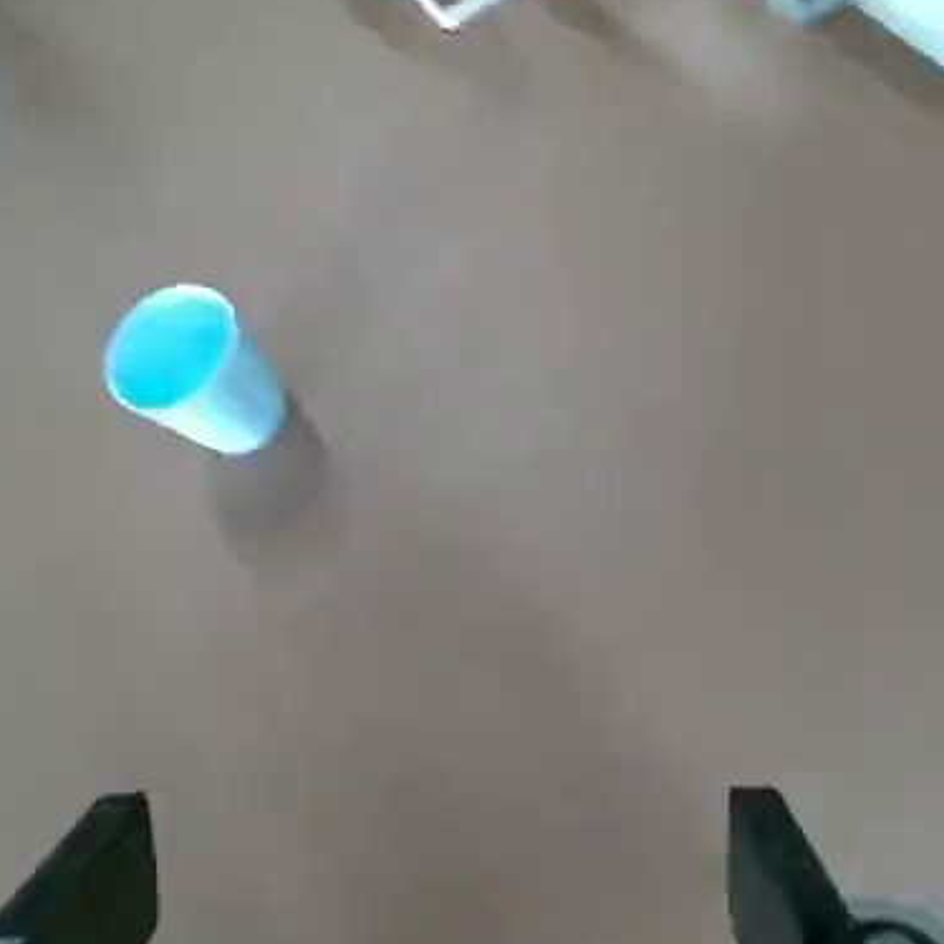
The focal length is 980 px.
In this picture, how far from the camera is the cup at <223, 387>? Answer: 513mm
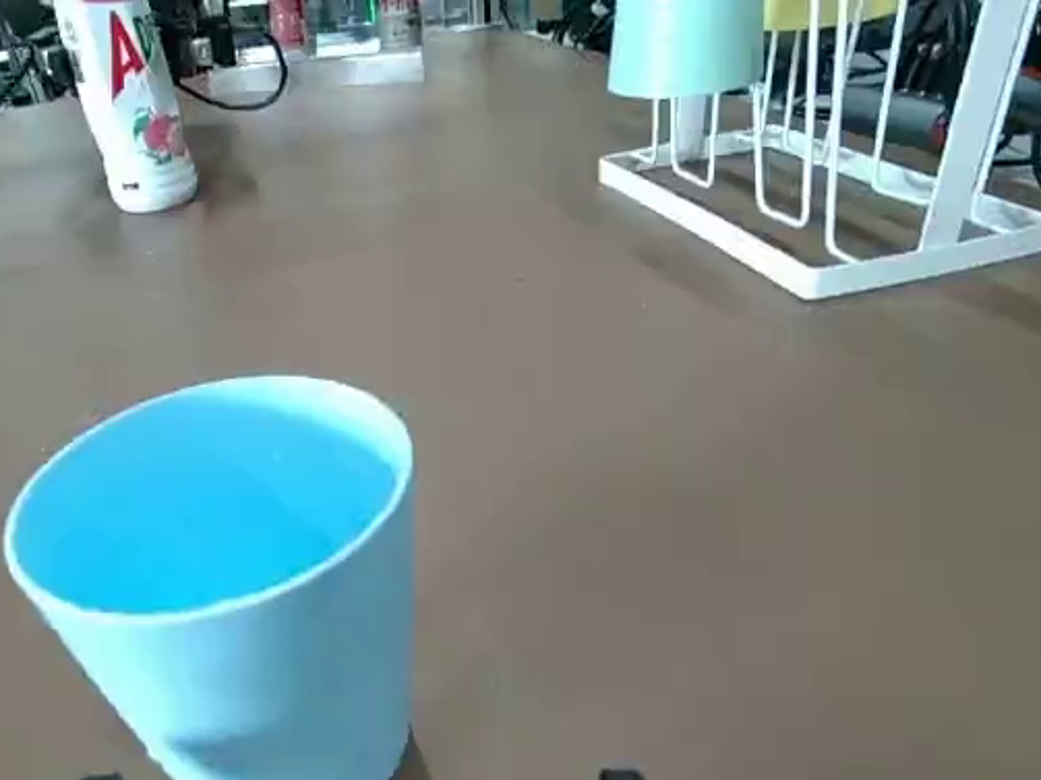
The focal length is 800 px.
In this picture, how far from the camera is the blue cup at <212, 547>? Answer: 190mm
